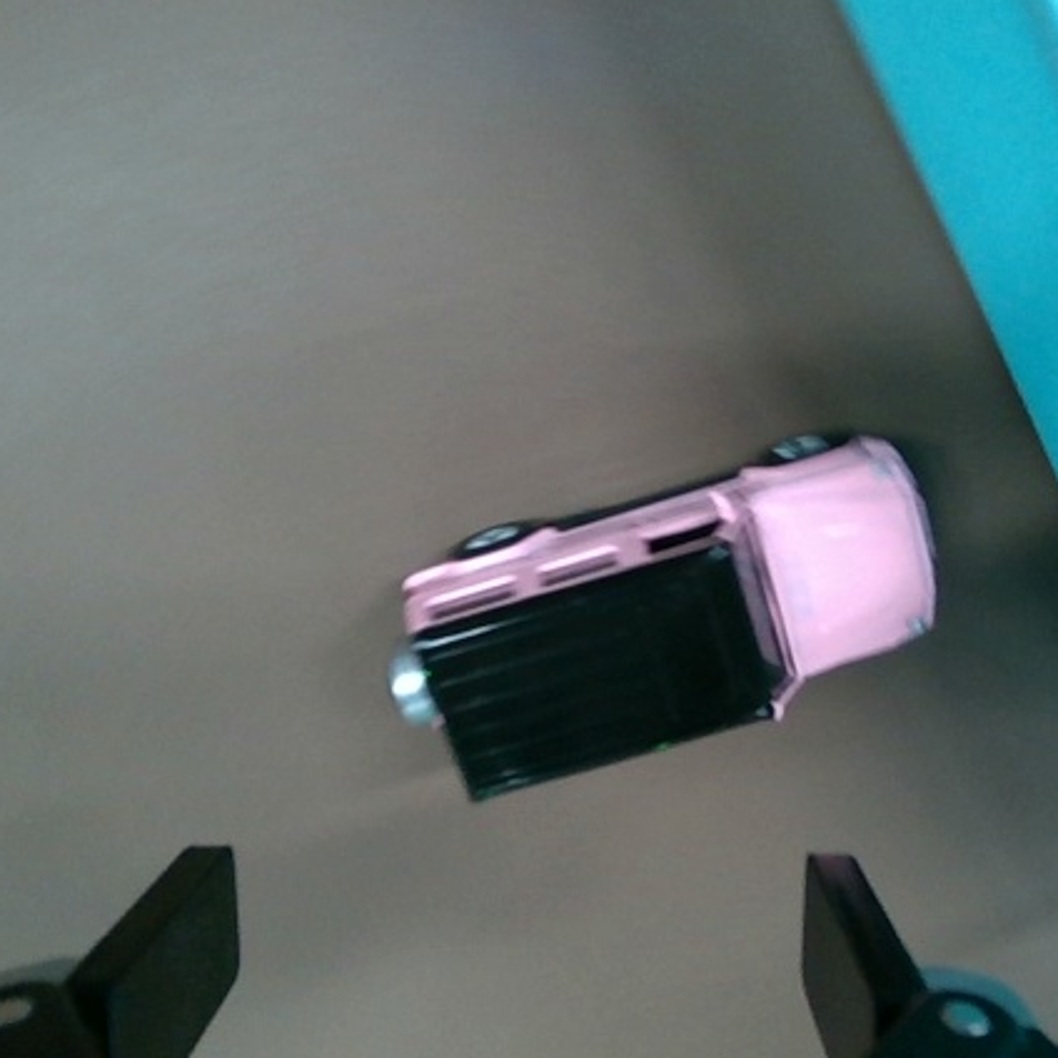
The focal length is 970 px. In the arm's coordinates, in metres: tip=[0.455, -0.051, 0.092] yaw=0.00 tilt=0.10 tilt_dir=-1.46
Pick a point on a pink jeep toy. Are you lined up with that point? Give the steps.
Pink jeep toy: pixel (595, 640)
Where the gripper would land: (538, 737)
Gap right in the image ≈ 0.013 m
Gap up in the image ≈ 0.023 m
Image right, in the arm's axes = (cos(yaw), sin(yaw)) = (cos(0.00), sin(0.00)) = (1.000, 0.000)
Image up, in the arm's axes = (-sin(yaw), cos(yaw)) = (0.000, 1.000)
Move = gap right * image right + gap up * image up = 0.013 * (1.000, 0.000) + 0.023 * (0.000, 1.000) = (0.013, 0.023) m
New position = tip + move = (0.455, -0.051) + (0.013, 0.023) = (0.468, -0.028) m
Distance to move = sqrt(0.013^2 + 0.023^2) = 0.026 m
Lined up (within 0.02 m)? 0.026 >= 0.02, so no
